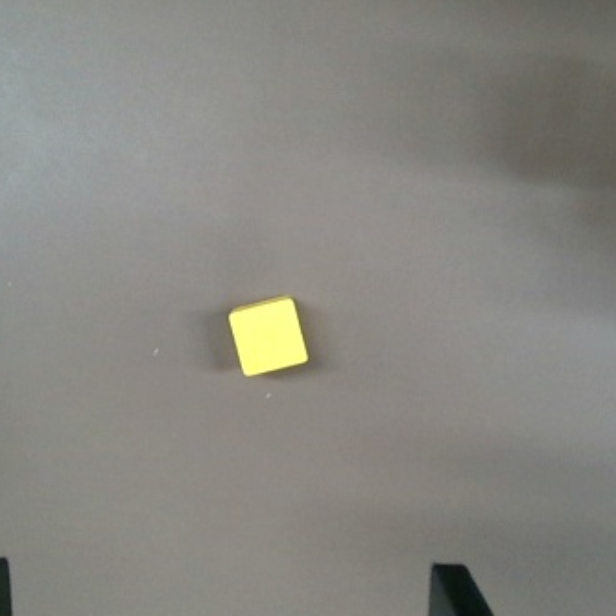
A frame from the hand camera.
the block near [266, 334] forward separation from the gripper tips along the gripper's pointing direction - 37.5 centimeters
